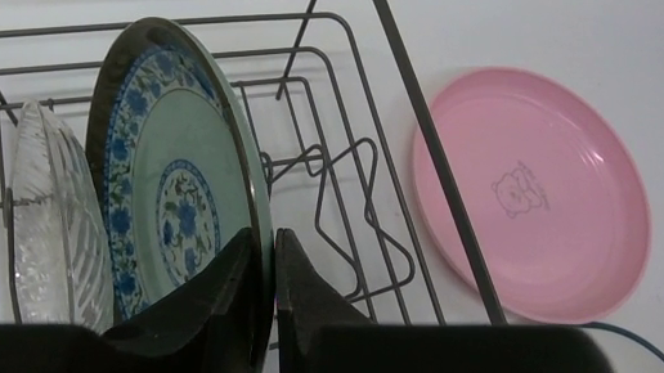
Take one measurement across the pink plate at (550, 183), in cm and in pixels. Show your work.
Real span ≈ 20.0 cm
Edge pixels: (507, 69), (599, 318)
Apparent span = √((599 - 507)² + (318 - 69)²) = 265 px
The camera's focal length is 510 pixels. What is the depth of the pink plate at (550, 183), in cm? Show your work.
Distance = focal length · real span / apparent span = 510 · 20.0 / 265 = 38.5 cm
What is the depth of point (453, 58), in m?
0.428
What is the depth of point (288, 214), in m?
0.341
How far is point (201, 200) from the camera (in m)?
0.182
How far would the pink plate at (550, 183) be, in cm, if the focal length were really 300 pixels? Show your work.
Distance = focal length · real span / apparent span = 300 · 20.0 / 265 = 22.6 cm
